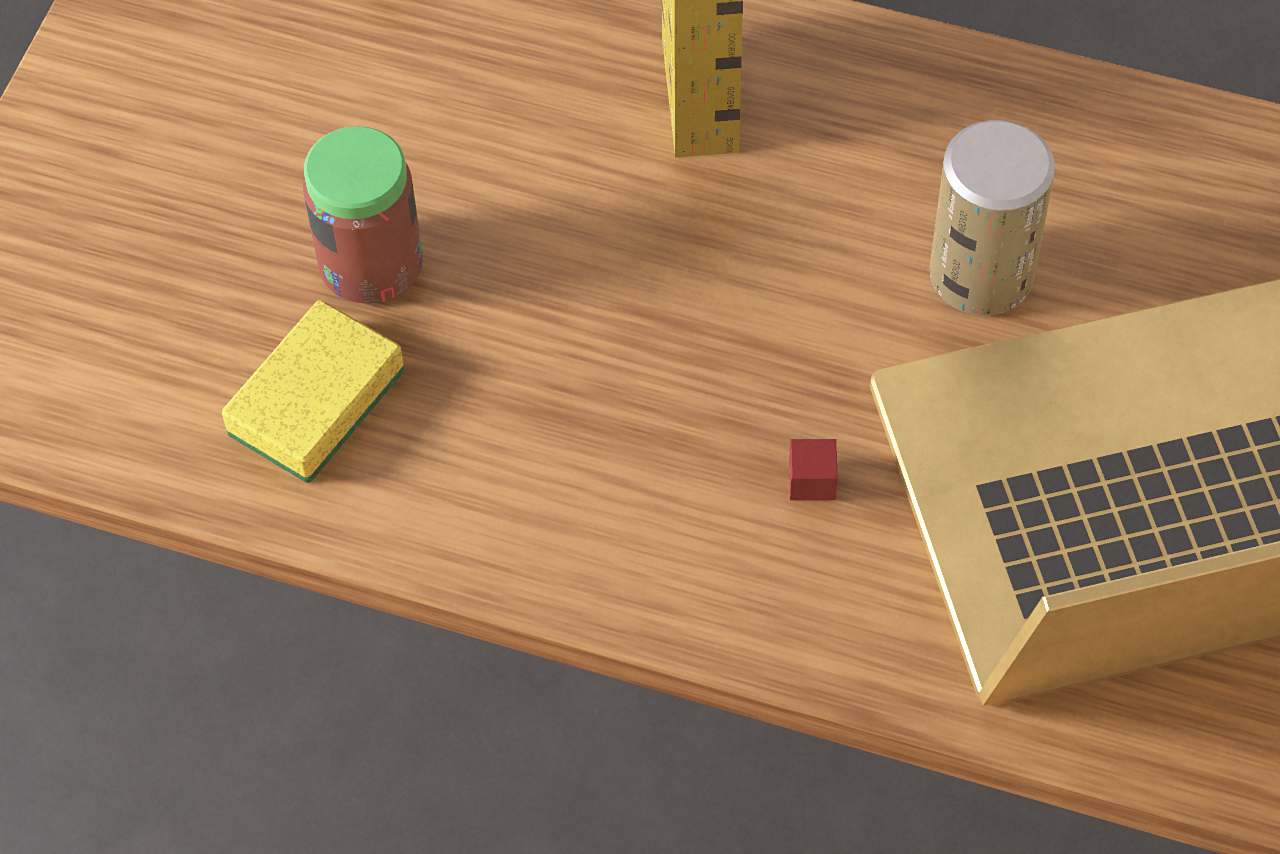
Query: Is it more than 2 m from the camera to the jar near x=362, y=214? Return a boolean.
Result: false
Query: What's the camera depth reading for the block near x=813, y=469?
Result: approx. 1.68 m
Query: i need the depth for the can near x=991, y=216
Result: approx. 1.67 m
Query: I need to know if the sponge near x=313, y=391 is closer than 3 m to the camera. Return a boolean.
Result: true
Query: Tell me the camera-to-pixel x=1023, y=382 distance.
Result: approx. 1.72 m
